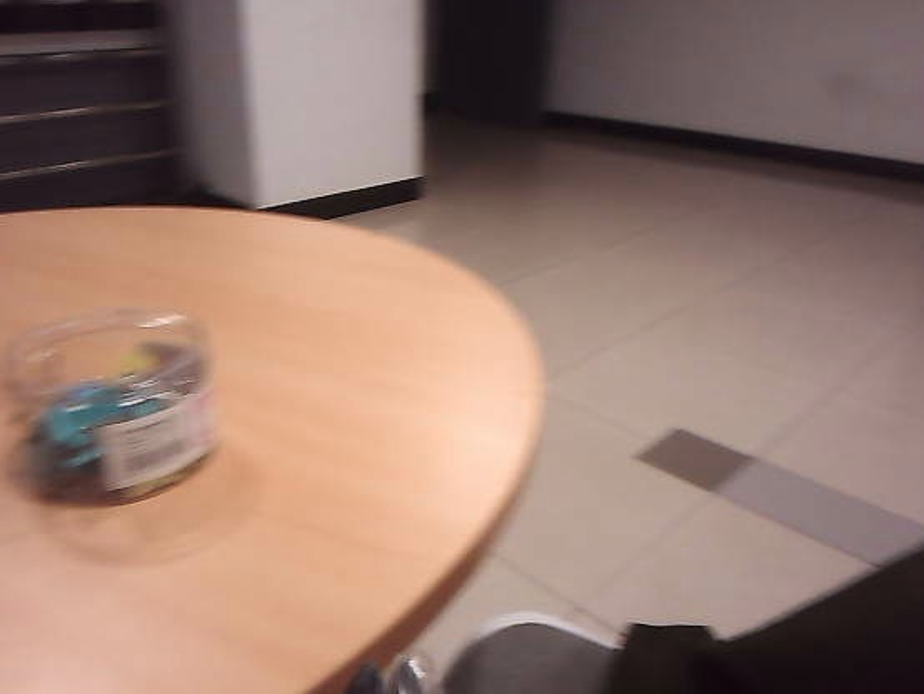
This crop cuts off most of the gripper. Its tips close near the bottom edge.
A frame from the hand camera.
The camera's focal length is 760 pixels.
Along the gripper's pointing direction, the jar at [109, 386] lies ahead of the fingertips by 26.5 centimeters.
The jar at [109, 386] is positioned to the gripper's left.
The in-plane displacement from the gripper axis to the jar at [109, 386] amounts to 17.0 centimeters to the left and 12.2 centimeters down.
